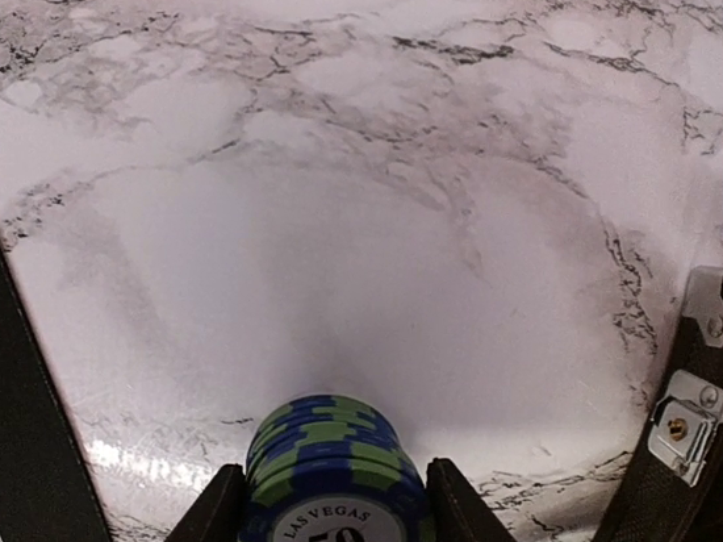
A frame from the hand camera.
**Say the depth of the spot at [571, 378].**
about 11.5cm

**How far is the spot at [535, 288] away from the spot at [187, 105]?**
about 9.6cm

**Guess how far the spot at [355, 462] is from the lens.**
about 8.0cm

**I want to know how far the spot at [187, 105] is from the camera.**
about 9.6cm

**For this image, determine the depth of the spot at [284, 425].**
about 9.9cm

